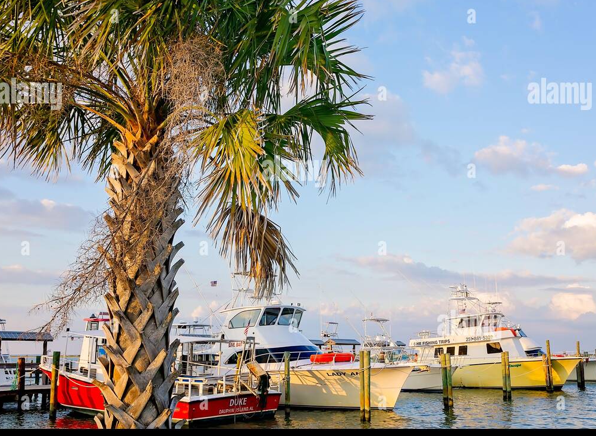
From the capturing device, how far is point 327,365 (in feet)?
80.7

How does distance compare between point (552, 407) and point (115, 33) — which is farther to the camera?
point (552, 407)

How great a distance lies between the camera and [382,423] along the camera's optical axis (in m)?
21.3

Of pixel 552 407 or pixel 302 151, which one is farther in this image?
pixel 552 407

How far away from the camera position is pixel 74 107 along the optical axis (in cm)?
708

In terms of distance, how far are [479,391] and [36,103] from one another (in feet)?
113

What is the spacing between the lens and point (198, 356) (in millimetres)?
27284

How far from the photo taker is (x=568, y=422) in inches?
887

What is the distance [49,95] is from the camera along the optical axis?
575cm

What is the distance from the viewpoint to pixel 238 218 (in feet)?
22.6

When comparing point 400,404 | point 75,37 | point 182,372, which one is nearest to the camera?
point 75,37

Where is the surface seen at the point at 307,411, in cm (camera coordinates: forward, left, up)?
(2477, -40, -855)

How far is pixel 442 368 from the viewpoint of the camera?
26194 mm

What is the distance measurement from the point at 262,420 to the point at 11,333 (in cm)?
2140

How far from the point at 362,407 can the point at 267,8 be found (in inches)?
748

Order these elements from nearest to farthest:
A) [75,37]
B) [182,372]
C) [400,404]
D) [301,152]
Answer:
1. [75,37]
2. [301,152]
3. [182,372]
4. [400,404]

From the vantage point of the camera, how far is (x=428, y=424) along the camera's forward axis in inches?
864

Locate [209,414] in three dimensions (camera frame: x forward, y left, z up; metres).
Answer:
(18.71, 2.97, -6.56)

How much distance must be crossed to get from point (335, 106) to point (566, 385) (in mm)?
42477

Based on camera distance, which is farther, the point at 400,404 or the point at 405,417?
the point at 400,404

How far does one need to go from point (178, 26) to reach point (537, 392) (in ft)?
114

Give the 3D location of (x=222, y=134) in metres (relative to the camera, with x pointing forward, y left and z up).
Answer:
(5.51, 0.76, 0.83)

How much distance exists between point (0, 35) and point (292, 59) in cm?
306
